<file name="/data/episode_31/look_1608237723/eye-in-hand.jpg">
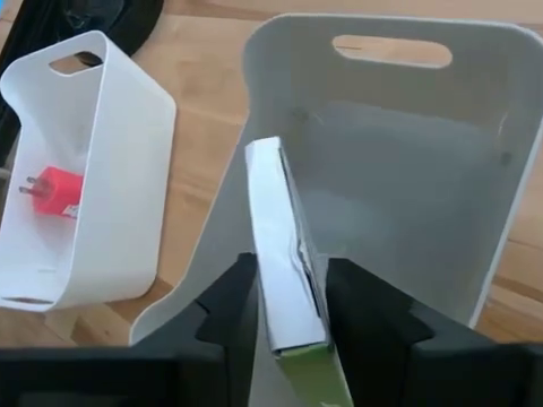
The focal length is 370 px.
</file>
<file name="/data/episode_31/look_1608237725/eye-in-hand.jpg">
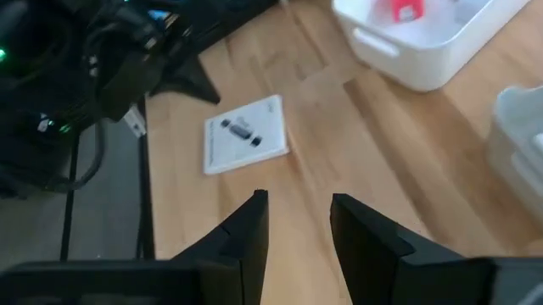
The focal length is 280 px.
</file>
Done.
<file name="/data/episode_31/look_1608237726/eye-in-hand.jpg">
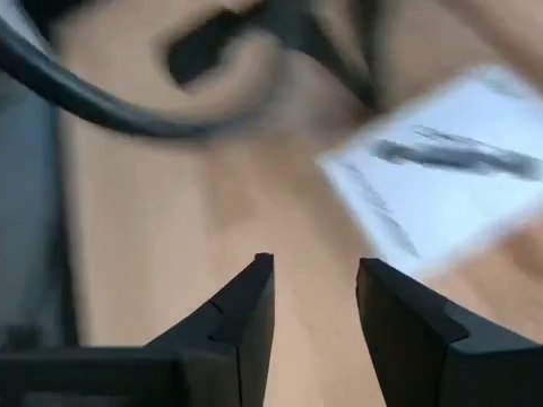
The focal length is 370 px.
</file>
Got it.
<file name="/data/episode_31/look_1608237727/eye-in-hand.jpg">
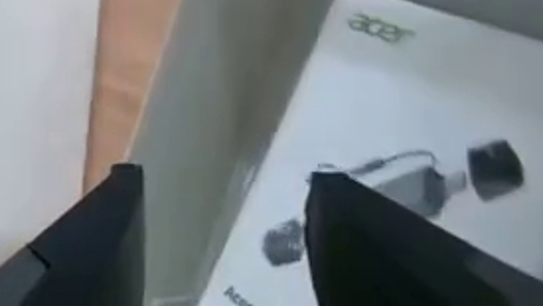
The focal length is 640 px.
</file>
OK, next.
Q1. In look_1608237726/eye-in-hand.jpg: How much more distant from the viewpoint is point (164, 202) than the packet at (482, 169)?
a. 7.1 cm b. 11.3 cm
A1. a.

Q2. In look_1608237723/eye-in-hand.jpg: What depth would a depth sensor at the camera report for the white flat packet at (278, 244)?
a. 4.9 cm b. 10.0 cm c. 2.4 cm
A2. b.

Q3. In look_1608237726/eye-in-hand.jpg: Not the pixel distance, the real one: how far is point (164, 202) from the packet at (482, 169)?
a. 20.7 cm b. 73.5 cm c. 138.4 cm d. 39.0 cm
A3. a.

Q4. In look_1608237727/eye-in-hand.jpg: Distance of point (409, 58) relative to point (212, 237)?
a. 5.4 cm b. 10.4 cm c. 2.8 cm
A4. b.

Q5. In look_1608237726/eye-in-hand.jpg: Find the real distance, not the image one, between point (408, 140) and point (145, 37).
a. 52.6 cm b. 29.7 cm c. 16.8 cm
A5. b.

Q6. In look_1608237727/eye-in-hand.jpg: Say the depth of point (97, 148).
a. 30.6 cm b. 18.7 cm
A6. a.

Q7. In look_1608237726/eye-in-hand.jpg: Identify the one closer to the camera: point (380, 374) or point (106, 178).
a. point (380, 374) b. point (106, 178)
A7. a.

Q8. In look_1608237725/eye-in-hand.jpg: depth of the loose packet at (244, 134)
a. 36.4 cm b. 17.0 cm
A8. a.

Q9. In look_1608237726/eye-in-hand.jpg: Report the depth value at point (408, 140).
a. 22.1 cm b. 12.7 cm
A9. a.

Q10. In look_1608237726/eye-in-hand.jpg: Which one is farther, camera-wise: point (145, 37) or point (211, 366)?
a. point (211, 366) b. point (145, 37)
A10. b.

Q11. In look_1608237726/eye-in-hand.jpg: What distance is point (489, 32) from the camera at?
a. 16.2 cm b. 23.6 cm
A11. b.

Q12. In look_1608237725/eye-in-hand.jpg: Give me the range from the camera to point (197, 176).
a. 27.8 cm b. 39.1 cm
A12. b.

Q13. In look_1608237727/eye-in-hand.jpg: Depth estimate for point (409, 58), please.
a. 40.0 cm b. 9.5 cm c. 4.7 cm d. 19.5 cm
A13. d.

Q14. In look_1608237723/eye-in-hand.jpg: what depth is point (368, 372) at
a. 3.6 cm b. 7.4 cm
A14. b.

